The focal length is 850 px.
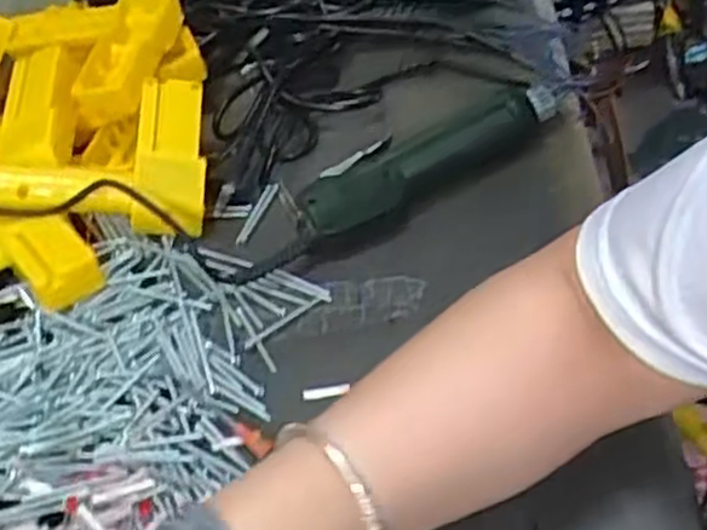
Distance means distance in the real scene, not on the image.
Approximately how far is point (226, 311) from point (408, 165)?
15.5 centimetres

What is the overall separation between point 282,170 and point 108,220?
0.134m

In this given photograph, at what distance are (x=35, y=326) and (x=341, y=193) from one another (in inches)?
8.32

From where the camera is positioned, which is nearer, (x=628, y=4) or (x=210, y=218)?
(x=210, y=218)

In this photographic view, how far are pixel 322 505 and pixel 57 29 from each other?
51.5 cm

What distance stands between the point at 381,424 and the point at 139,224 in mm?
305

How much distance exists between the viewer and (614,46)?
137.5cm

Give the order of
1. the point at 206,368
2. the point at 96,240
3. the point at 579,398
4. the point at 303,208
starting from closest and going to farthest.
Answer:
the point at 579,398, the point at 206,368, the point at 303,208, the point at 96,240

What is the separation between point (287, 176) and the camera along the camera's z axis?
0.654m

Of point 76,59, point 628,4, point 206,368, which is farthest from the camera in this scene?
point 628,4

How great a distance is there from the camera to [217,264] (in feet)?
1.901

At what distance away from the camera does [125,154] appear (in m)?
0.698

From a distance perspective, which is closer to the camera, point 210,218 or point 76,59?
point 210,218

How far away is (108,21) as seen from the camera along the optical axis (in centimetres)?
69.0

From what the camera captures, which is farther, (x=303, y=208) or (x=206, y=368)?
(x=303, y=208)

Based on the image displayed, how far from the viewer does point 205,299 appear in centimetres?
55.7

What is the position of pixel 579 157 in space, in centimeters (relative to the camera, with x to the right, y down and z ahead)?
(17.2, -8.2, 64.6)

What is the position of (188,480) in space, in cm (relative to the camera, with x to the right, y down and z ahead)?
(-8.8, 11.5, 45.5)

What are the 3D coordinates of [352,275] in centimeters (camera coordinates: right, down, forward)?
(0.0, 0.7, 56.6)

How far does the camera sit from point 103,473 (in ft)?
1.526

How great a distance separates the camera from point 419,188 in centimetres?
57.7

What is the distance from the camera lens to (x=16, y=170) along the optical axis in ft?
1.920

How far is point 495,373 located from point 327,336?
187 mm
